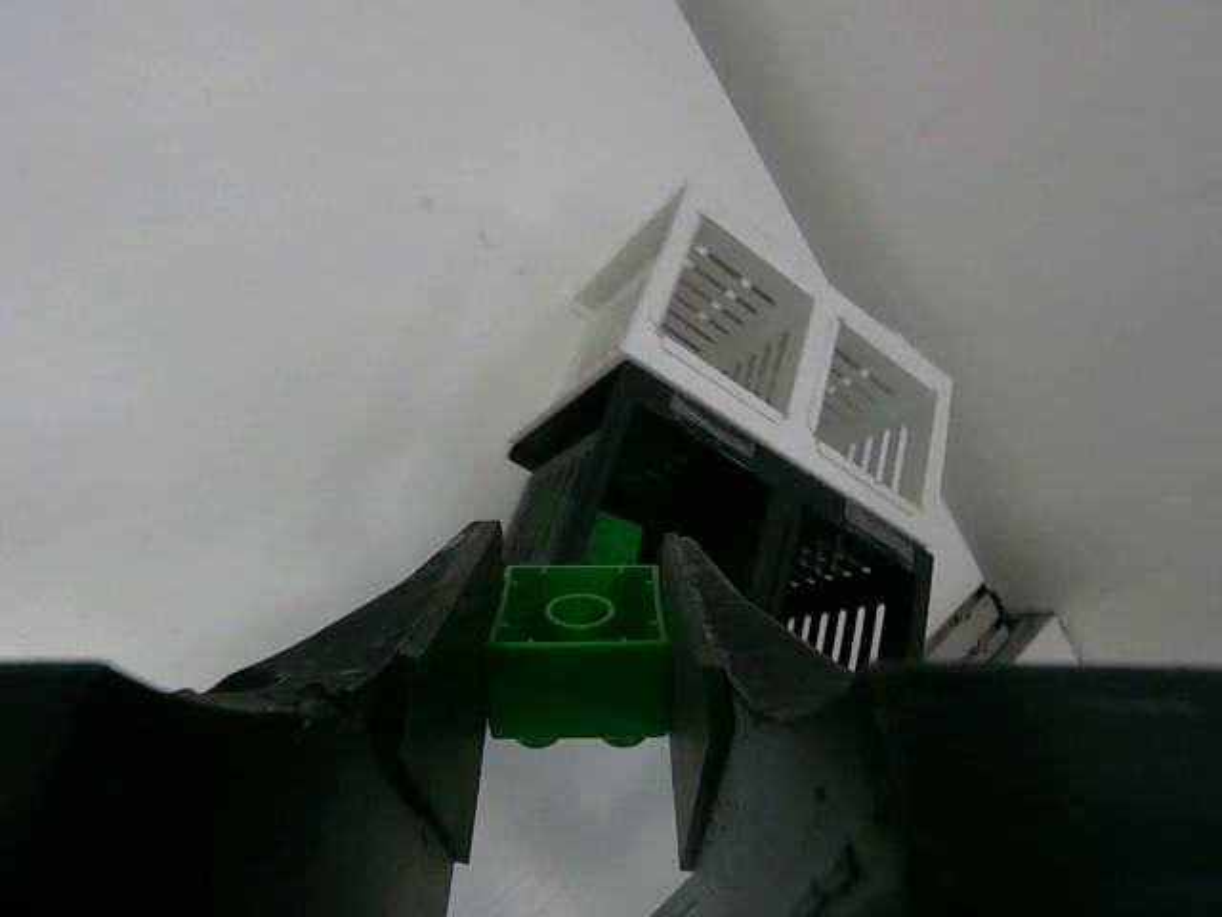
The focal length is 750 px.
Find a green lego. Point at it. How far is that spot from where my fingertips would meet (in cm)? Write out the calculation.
Where the fingertips would meet: pixel (580, 549), depth ≈ 14.9 cm
Green lego: pixel (577, 650), depth ≈ 12.5 cm
Forward = object depth − fingertip depth = 12.5 − 14.9 = -2.4 cm
Right of the fingertips ≈ 0.1 cm
Down from the fingertips ≈ 1.4 cm
Distance = √(forward² + right² + down²) = √((-2.4)² + 0.1² + 1.4²) = 2.8 cm
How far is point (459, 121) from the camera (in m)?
0.46
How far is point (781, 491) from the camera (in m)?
0.33
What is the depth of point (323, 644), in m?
0.09
